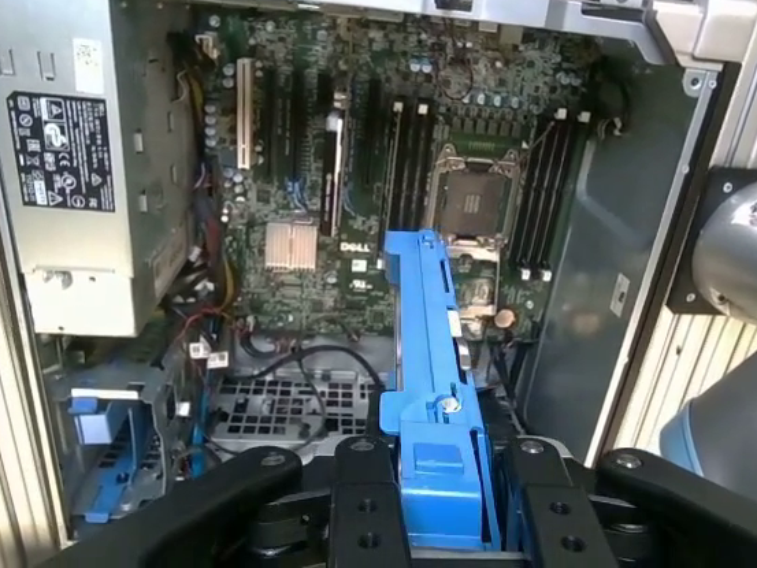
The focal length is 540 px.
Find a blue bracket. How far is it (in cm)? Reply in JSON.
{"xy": [434, 416], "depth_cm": 14.0}
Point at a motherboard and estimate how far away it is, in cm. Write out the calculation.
Position in the image: (404, 149)
Edges: (218, 168), (566, 180)
Apparent span = √((566 - 218)² + (180 - 168)²) = 348 px
Real span ≈ 30.1 cm
Distance = focal length · real span / apparent span = 540 · 30.1 / 348 = 46.7 cm
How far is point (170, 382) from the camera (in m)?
0.42
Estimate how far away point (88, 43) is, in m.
0.28
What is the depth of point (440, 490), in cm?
11.5
